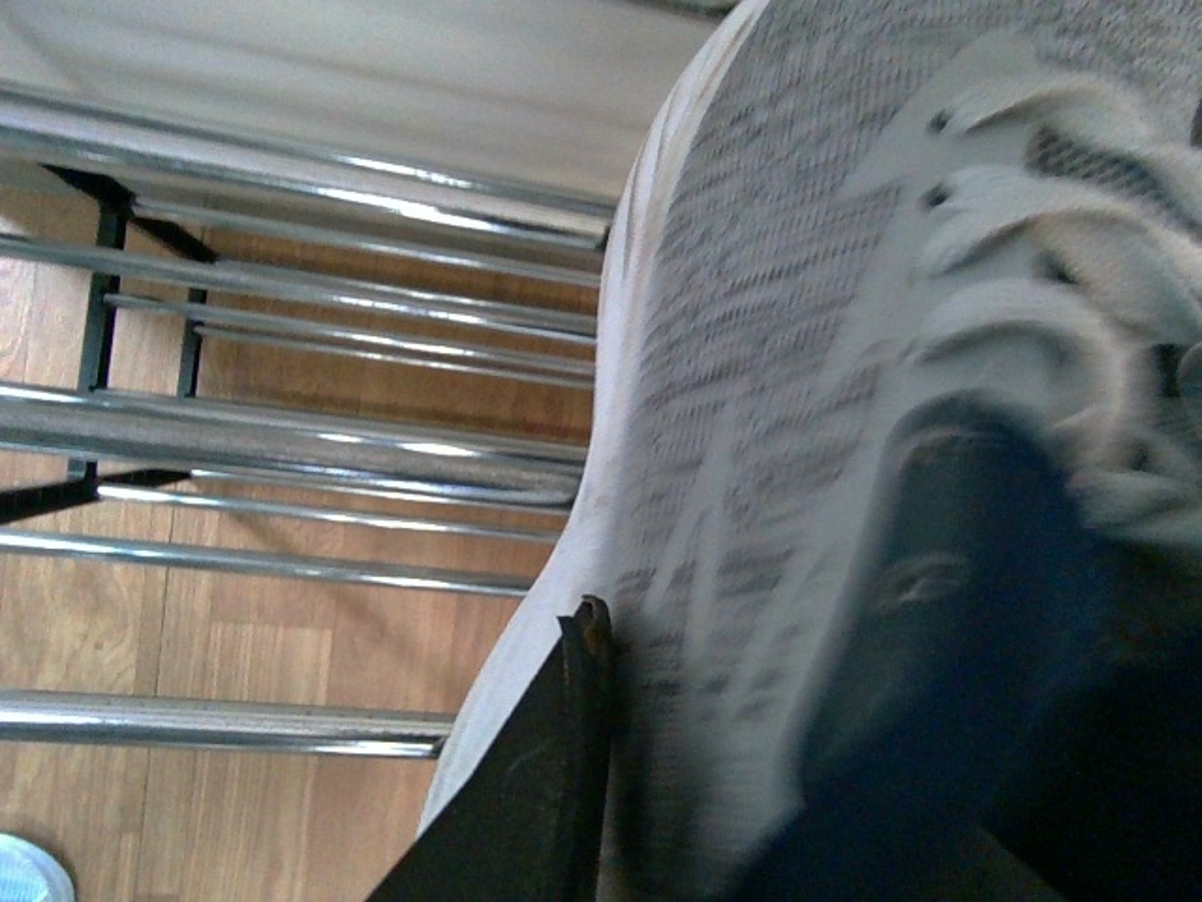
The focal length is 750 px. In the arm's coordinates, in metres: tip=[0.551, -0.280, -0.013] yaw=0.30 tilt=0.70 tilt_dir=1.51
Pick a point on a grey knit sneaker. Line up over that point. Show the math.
Grey knit sneaker: pixel (789, 376)
Where the gripper would land: (666, 618)
Offset right in the picture: about 0.007 m
Offset up in the picture: about 0.030 m
Picture right, in the arm's axes = (cos(yaw), sin(yaw)) = (cos(0.30), sin(0.30)) = (0.955, 0.296)
Picture up, in the arm's axes = (-sin(yaw), cos(yaw)) = (-0.296, 0.955)
Move = offset right * picture right + offset up * picture up = 0.007 * (0.955, 0.296) + 0.030 * (-0.296, 0.955) = (-0.002, 0.031) m
New position = tip + move = (0.551, -0.280) + (-0.002, 0.031) = (0.549, -0.249) m
Distance to move = sqrt((-0.002)^2 + 0.031^2) = 0.031 m
Lined up before moving (within 0.02 m)? 0.031 >= 0.02, so no
